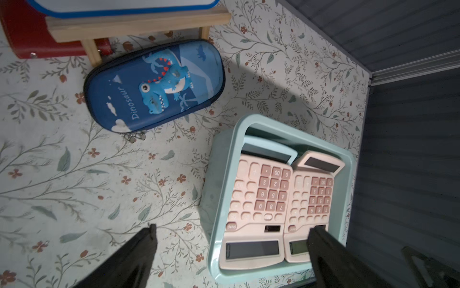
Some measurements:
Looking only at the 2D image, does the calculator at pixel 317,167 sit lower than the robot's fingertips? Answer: no
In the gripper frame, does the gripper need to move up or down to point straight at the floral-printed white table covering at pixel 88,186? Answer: down
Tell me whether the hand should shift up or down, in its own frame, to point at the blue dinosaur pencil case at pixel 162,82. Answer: up
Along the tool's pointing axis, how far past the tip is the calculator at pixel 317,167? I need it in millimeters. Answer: 194
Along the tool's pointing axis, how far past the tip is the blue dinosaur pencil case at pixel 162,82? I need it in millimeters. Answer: 209
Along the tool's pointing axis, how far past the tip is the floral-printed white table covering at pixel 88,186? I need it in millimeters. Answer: 136
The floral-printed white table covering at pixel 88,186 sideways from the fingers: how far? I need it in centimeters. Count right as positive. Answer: -22.2
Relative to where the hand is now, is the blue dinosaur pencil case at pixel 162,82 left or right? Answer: left
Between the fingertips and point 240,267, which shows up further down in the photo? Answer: point 240,267
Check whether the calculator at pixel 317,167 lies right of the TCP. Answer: yes
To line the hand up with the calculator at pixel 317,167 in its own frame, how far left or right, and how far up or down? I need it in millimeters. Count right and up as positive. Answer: 167, -89
